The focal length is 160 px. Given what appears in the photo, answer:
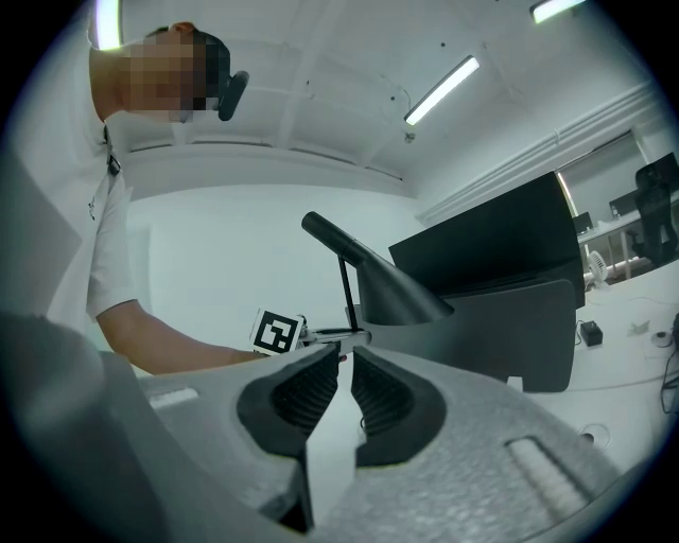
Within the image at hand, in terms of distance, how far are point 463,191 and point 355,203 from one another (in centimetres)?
197.5

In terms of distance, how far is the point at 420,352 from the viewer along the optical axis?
17.28 inches

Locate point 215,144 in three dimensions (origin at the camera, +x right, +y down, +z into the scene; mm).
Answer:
(-1809, -1792, 1615)

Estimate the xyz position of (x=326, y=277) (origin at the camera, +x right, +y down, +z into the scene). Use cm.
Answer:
(-16.2, 9.7, 174.0)

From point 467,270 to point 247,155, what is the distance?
2.807 m

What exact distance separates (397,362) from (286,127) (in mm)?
2803

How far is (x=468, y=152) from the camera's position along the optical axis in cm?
205.2

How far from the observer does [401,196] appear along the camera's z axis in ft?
9.916

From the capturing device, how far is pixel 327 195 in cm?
210.4

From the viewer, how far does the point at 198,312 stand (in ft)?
3.544

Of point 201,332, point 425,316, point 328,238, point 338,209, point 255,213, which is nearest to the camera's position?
point 425,316

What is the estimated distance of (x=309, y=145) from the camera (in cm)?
236.0

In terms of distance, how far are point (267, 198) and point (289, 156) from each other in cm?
106.2

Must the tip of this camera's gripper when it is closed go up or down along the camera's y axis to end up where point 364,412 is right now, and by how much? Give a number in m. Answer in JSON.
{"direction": "down", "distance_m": 0.044}

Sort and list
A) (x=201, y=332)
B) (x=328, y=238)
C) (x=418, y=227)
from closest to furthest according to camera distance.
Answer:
(x=328, y=238)
(x=201, y=332)
(x=418, y=227)

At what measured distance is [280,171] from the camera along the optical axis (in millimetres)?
2009

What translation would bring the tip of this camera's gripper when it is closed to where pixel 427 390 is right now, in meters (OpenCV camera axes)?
(0.043, -0.002, -0.054)

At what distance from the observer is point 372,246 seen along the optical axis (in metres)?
2.209

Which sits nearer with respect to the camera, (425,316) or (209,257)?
(425,316)

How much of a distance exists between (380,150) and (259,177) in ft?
7.723

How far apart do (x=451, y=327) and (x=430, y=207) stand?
3.236m

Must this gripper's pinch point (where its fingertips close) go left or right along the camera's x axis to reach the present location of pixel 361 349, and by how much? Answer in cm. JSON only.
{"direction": "right", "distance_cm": 2.0}

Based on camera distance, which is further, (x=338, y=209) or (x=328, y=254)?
(x=338, y=209)

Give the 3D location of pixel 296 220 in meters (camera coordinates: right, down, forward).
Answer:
(-0.514, -0.560, 1.775)

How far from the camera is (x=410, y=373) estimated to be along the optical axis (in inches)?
2.62

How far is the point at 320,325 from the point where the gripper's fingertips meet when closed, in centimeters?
155.4

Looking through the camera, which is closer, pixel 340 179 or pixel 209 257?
pixel 209 257
